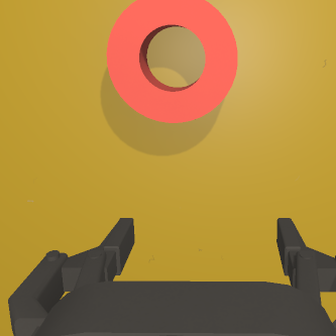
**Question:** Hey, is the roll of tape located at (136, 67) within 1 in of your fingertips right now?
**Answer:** no

